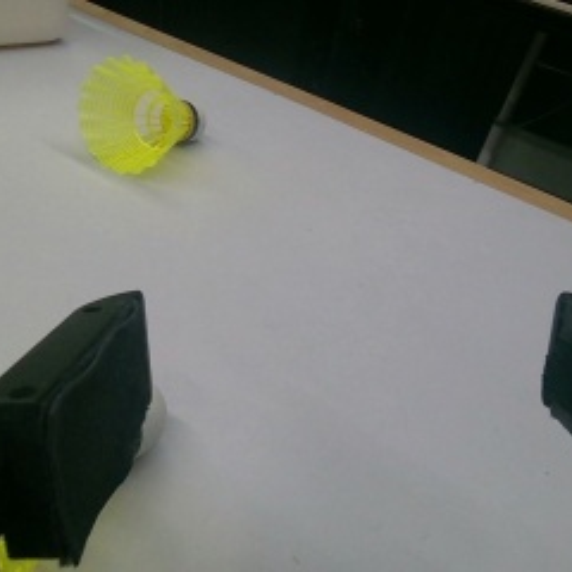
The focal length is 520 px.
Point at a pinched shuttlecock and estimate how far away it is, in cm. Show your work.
Location: (139, 120)
Endpoints: (95, 157), (163, 81)
Size in pixels = √((163 − 95)² + (157 − 81)²) = 102 px
Actual size ≈ 6.1 cm
Distance = focal length × actual size / size in pixels = 520 × 6.1 / 102 = 31.1 cm
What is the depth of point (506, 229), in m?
0.356
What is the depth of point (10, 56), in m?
0.410
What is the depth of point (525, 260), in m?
0.327
